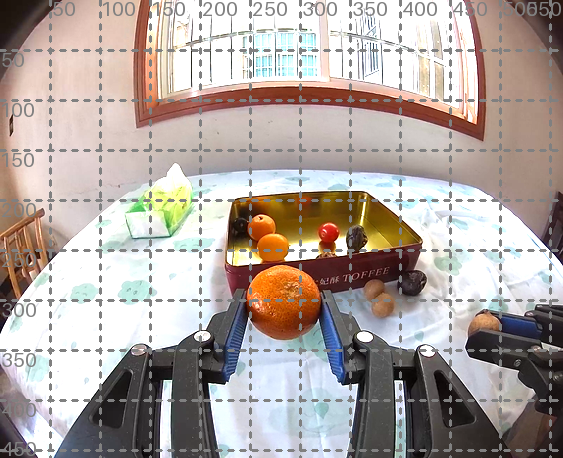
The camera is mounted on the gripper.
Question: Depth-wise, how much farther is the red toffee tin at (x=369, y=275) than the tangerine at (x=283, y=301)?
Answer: 12.7cm

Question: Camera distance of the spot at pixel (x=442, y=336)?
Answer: 16.3cm

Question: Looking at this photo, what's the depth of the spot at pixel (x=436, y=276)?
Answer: 23.5cm

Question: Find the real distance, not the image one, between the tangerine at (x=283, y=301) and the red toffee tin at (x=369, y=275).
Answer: 16.1cm

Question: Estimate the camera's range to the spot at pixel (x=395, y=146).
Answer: 69.0cm

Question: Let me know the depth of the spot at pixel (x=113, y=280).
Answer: 24.0cm

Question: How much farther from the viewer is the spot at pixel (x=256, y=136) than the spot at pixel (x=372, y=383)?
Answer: 65.2cm

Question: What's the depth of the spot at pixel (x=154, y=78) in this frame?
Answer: 60.5cm

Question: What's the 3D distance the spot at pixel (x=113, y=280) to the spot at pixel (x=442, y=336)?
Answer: 42.3cm

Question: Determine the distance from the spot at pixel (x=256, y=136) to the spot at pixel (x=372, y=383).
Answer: 77.9cm

